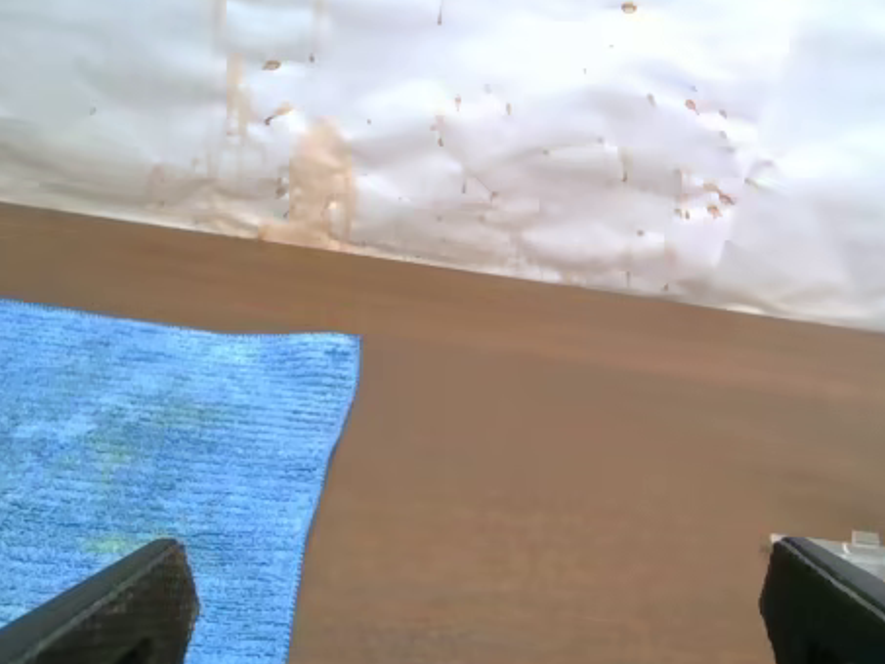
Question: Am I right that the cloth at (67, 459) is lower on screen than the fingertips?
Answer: No.

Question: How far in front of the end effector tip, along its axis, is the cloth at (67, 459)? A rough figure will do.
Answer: The along-axis distance from the fingertips to the cloth works out to 18 cm.

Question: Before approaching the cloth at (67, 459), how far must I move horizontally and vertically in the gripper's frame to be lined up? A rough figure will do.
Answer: The in-plane displacement from the gripper axis to the cloth at (67, 459) amounts to 22 cm left and 13 cm down.

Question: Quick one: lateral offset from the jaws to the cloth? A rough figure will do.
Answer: Relative to the jaws, the side-to-side position of the cloth is 22 cm left.

